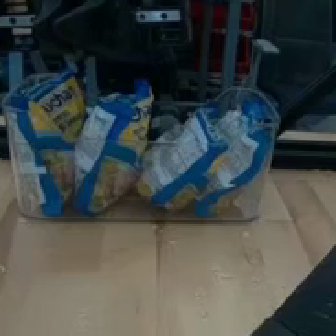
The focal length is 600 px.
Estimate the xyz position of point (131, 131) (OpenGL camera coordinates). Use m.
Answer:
(-0.029, 0.033, -0.569)

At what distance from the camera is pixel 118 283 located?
497mm

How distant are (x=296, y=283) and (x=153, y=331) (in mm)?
133

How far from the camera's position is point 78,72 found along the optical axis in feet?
2.100

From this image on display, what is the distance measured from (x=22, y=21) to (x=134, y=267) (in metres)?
0.247

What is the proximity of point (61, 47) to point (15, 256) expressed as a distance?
0.180 meters

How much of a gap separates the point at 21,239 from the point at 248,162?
0.705 feet

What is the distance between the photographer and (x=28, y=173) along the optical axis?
2.001 ft

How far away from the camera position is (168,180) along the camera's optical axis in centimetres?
59.1

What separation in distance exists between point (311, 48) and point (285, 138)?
110.31 inches

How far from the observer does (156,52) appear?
56.8cm

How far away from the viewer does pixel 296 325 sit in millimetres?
72

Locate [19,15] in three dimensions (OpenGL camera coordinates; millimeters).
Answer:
(-128, 138, -591)

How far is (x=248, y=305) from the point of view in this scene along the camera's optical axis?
0.465 metres

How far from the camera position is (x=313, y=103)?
0.778 meters

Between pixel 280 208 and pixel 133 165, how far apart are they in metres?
0.169

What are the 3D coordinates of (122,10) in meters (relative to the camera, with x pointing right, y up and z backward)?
(-0.037, 0.140, -0.556)

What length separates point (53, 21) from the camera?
536mm
